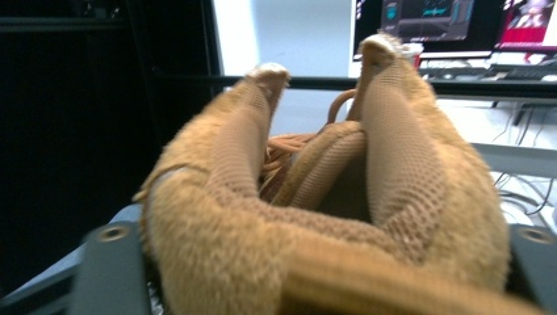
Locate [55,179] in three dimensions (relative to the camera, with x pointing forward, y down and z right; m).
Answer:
(1.035, 0.081, -0.811)

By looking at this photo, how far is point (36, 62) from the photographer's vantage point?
35.85 inches

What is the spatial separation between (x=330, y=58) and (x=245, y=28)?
47.9 cm

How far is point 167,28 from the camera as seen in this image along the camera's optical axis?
1.195 metres

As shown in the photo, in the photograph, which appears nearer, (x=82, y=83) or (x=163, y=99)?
(x=82, y=83)

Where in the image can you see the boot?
(315,217)

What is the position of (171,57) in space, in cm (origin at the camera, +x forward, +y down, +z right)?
(124.2, -43.7, -46.5)

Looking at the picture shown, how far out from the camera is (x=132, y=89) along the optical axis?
1.266 m

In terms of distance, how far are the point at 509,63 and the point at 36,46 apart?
181.7cm

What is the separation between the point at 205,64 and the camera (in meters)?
1.222

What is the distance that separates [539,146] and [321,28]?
121.7 centimetres

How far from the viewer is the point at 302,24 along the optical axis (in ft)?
4.670

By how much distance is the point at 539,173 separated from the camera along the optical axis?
52.69 inches

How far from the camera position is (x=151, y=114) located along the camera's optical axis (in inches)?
50.09

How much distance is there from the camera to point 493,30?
123.0cm

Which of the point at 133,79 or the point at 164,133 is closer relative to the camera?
the point at 133,79

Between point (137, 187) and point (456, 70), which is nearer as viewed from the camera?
point (456, 70)

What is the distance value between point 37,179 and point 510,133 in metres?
2.128
